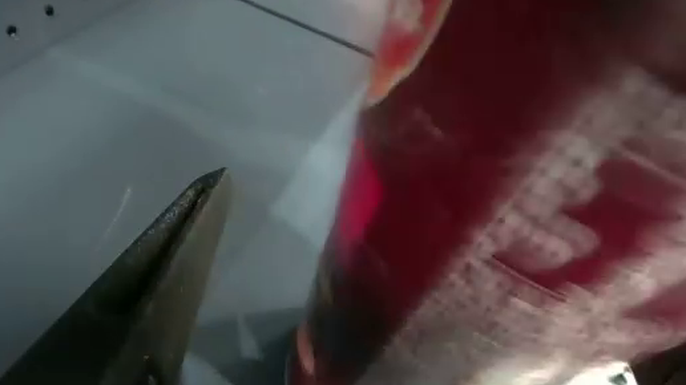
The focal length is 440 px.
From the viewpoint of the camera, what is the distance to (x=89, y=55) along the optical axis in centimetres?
27.3

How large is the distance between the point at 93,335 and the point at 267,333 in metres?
0.115

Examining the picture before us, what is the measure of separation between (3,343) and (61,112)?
127mm

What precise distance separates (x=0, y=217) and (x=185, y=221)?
148 mm

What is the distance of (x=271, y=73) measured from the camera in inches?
11.42

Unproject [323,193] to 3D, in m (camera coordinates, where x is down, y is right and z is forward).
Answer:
(0.000, -0.010, 0.234)

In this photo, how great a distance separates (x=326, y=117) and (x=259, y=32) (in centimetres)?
9.5

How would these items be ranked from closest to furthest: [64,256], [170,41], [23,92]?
[64,256]
[23,92]
[170,41]

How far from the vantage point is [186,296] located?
9.8 cm

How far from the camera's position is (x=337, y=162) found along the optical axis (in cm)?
25.0

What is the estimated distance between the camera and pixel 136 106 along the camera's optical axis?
0.253 meters

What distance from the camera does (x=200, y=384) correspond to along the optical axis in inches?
6.56

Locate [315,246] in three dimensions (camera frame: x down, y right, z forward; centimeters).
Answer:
(2.6, -1.3, 21.3)

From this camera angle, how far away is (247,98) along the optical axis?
27.2 cm

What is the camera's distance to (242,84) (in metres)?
0.279

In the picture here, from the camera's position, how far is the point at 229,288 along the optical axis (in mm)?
193

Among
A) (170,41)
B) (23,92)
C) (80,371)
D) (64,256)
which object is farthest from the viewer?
(170,41)

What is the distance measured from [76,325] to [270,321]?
116mm

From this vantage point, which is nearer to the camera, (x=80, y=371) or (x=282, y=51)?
(x=80, y=371)

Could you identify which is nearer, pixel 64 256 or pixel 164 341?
pixel 164 341

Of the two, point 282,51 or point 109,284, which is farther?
point 282,51

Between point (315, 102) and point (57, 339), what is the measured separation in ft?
0.732

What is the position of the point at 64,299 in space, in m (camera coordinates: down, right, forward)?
(0.043, -0.112, 0.178)
